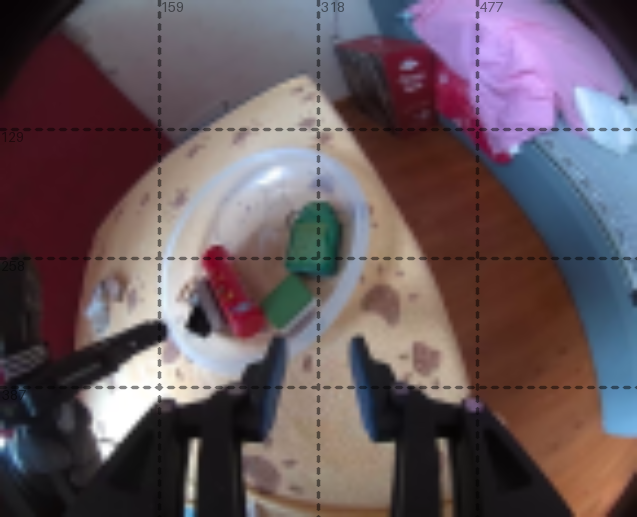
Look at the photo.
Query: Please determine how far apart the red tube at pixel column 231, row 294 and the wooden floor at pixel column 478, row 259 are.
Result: Taking depth into account, the red tube at pixel column 231, row 294 and the wooden floor at pixel column 478, row 259 are 0.912 m apart.
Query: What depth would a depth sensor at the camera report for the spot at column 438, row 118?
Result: Along the camera's viewing axis, the spot at column 438, row 118 is 1.025 m out.
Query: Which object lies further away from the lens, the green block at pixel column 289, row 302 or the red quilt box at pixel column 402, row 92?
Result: Looking at the green block at pixel column 289, row 302 and the red quilt box at pixel column 402, row 92, the one further back is the red quilt box.
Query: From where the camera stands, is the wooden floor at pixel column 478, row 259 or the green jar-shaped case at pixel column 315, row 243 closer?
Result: Of the wooden floor at pixel column 478, row 259 and the green jar-shaped case at pixel column 315, row 243, the lower depth value goes to the green jar-shaped case.
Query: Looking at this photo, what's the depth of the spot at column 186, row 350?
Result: The camera's distance to the spot at column 186, row 350 comes out to 0.191 m.
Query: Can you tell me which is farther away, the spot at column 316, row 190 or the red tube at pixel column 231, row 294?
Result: Comparing the spot at column 316, row 190 with the red tube at pixel column 231, row 294, the object at greater depth is the spot at column 316, row 190.
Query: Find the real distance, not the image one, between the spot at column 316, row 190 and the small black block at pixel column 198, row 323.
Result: Measured in 3D, the distance from the spot at column 316, row 190 to the small black block at pixel column 198, row 323 is 0.175 m.
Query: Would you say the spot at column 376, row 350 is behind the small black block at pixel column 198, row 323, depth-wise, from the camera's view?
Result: no
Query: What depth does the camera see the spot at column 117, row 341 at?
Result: From where the picture was taken, the spot at column 117, row 341 is about 0.126 m away.
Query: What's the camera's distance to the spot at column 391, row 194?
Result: The depth of the spot at column 391, row 194 is 1.026 m.
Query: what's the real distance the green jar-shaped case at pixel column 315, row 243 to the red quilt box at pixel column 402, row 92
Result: Measured point to point, the green jar-shaped case at pixel column 315, row 243 and the red quilt box at pixel column 402, row 92 are 1.179 m apart.
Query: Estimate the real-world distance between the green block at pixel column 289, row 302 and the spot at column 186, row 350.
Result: Going straight from the green block at pixel column 289, row 302 to the spot at column 186, row 350 covers 0.107 m.
